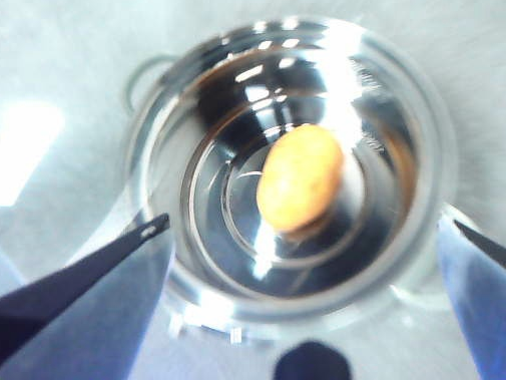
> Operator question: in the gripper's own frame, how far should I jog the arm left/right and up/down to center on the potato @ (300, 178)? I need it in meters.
left 0.004 meters, then down 0.077 meters
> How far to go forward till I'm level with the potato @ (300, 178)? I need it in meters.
about 0.186 meters
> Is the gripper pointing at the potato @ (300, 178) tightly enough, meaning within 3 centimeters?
no
